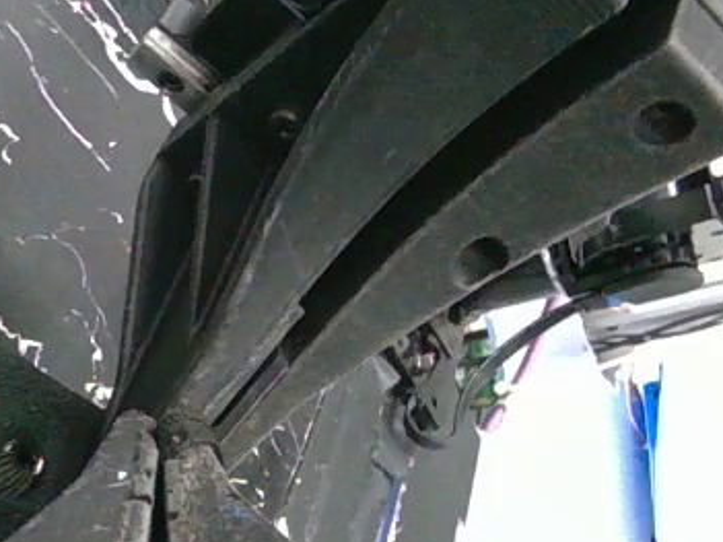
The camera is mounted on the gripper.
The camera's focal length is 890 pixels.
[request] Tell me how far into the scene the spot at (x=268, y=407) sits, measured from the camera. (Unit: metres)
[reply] 0.151 metres
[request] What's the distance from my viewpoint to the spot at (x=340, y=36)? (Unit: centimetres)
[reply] 15.1 centimetres
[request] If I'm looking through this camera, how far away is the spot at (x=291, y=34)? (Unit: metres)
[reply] 0.161 metres
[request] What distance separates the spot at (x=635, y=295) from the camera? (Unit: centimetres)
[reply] 45.0 centimetres
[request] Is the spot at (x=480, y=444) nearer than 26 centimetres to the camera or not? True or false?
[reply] False
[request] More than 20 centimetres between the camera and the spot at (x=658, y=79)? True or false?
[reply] False
